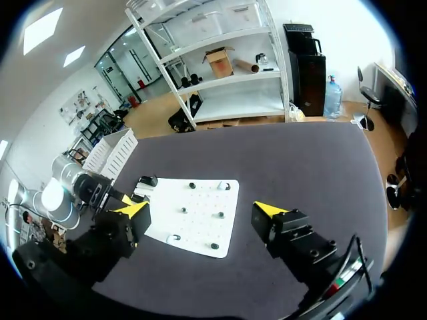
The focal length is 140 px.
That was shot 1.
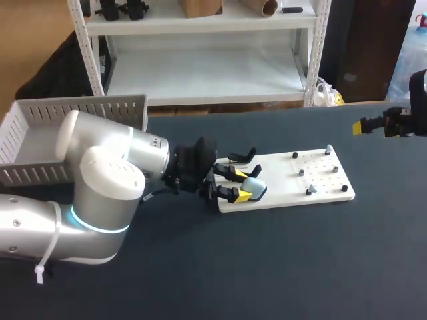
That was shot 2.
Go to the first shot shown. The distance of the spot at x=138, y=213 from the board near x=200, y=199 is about 21 cm.
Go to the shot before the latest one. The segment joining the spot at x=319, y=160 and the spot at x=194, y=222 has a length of 30 cm.
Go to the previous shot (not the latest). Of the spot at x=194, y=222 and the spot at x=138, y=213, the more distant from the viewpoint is the spot at x=194, y=222.
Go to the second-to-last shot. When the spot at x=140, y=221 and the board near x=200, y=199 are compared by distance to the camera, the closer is the spot at x=140, y=221.
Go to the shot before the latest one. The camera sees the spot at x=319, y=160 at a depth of 23 cm.
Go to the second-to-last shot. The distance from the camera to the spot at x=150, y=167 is 44 cm.
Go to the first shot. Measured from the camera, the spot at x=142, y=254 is 24 cm away.
